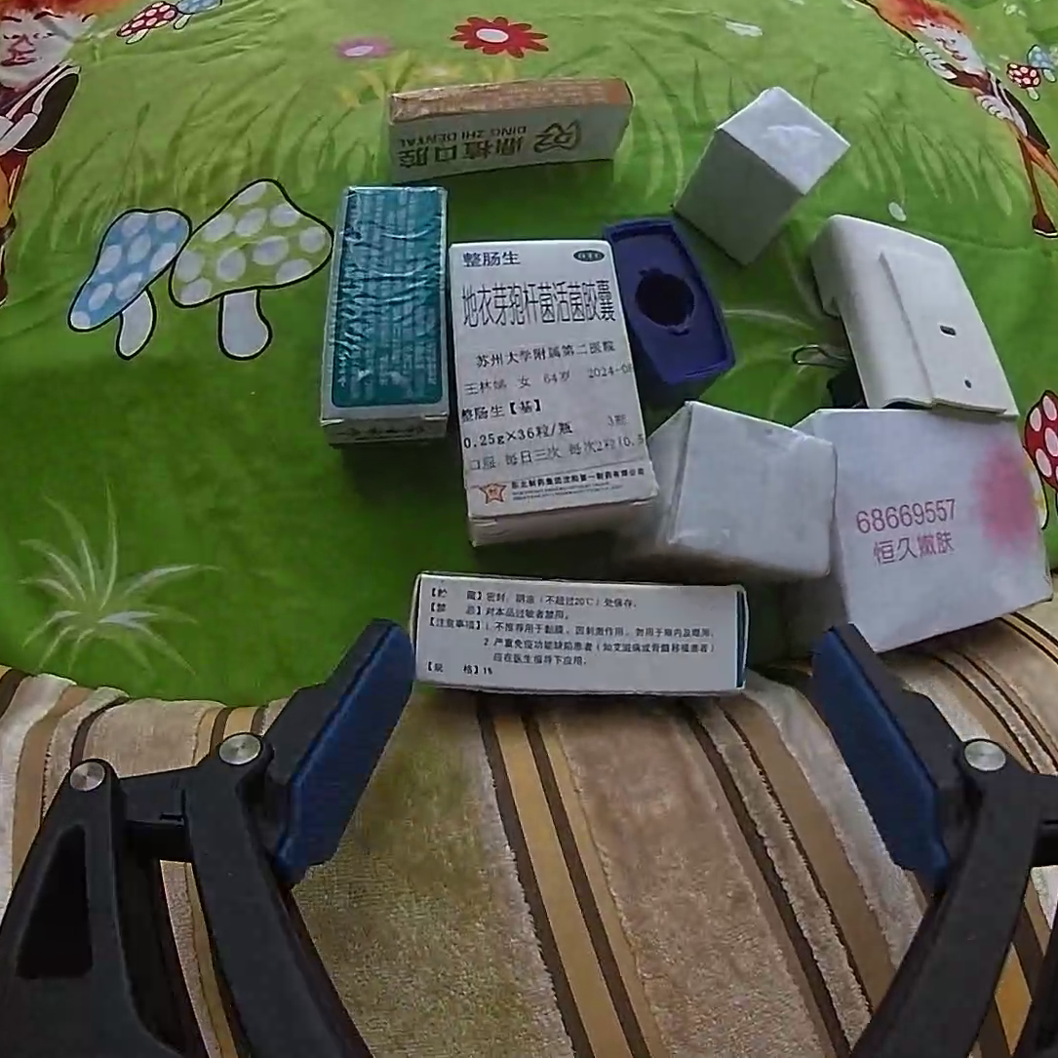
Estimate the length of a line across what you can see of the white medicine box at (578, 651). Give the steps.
Physical size ≈ 2.5 cm
Edges: (577, 695), (581, 582)
Size in the image = √((581 − 577)² + (695 − 582)²) = 113 px
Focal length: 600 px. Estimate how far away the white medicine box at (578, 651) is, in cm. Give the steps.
Depth = focal length × physical size ÷ size in the image = 600 × 2.5 ÷ 113 = 13.3 cm
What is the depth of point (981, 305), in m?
0.226
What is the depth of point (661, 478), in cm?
13.1
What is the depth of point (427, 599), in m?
0.120
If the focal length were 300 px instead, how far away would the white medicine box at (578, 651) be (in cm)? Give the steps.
Depth = focal length × physical size ÷ size in the image = 300 × 2.5 ÷ 113 = 6.6 cm
